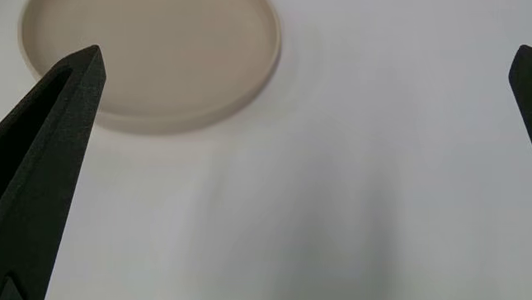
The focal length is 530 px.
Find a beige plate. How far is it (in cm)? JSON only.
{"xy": [172, 11], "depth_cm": 48.5}
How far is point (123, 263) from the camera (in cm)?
32.4
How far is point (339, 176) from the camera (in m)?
0.391
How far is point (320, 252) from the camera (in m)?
0.346
